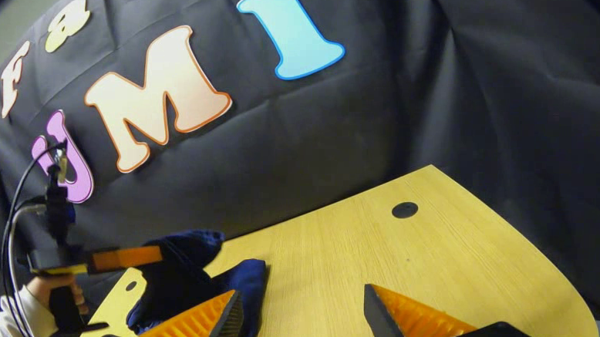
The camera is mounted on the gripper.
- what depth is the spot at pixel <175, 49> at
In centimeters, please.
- About 53.4 centimeters.
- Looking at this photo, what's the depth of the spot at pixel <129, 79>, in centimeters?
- About 53.5 centimeters.
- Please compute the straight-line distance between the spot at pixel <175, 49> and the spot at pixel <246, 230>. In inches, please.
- About 24.5 inches.
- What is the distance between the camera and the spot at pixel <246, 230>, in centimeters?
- About 70.0 centimeters.
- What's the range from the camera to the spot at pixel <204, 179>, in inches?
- About 25.3 inches.
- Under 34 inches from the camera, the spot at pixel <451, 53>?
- Yes.
